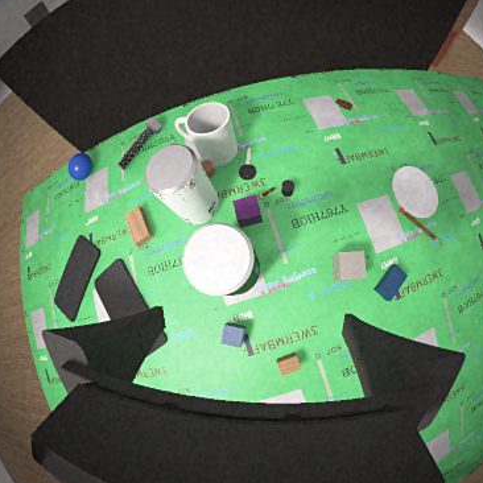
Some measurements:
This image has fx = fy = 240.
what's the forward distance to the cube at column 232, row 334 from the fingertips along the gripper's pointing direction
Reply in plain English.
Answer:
146 millimeters along the approach axis.
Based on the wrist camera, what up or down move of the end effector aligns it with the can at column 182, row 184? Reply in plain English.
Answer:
Shift 87 millimeters up to line up.
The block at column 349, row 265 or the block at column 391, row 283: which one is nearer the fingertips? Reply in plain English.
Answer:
The block at column 349, row 265 — that one's closer.
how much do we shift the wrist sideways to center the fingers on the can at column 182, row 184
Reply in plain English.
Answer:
Estimate: 82 millimeters to the left.
